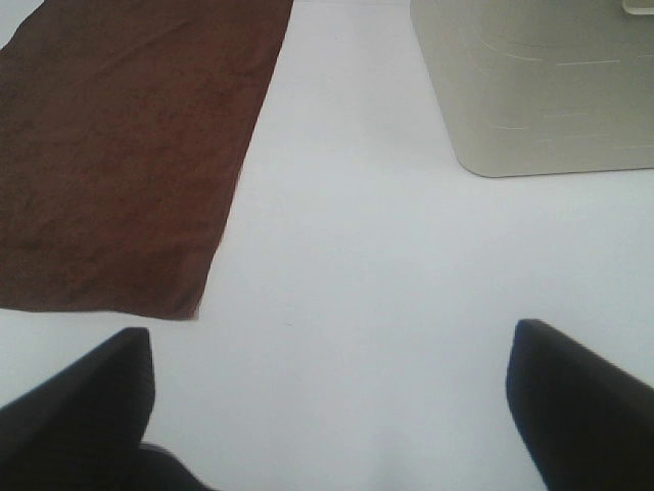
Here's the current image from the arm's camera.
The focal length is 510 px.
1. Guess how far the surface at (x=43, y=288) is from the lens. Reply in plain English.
15.9 inches, roughly.
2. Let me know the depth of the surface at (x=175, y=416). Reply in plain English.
The camera is 13.6 inches from the surface at (x=175, y=416).
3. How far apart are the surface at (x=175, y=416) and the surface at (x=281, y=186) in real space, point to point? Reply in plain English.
It's about 8.7 inches.
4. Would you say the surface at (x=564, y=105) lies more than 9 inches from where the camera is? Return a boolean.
True
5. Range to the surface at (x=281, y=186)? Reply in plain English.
Approximately 18.8 inches.
